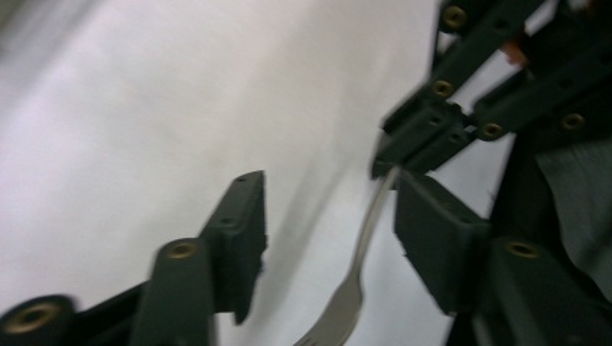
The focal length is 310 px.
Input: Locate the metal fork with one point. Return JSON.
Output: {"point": [358, 268]}
